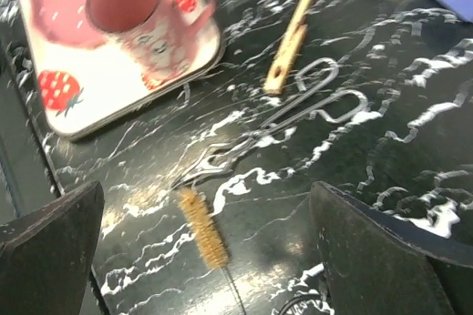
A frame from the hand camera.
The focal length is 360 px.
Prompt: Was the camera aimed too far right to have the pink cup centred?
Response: Yes

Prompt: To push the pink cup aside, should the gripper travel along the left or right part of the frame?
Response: Left

